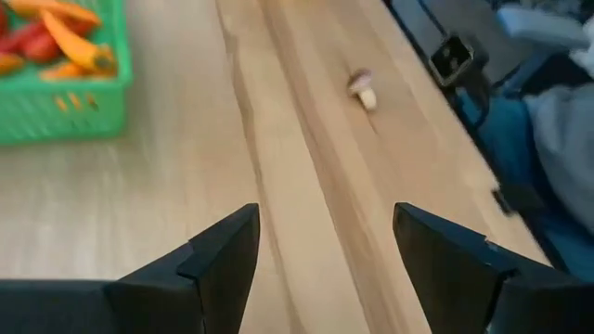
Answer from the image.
Pretend the robot grabs the small mushroom and brings it to the green basket seen at (72, 108). Does the gripper carry it left or right in the frame? Answer: left
does moving the small mushroom to the green basket seen at (72, 108) mean bringing it closer to the camera or farther from the camera? Answer: closer
